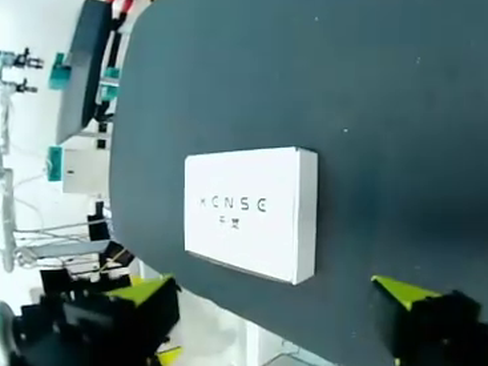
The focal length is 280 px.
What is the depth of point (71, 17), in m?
2.229
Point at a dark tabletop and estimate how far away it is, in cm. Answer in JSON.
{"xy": [450, 72], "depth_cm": 21.9}
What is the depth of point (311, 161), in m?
0.307
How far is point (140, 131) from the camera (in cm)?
62.4
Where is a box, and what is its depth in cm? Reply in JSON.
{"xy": [254, 210], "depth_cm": 32.5}
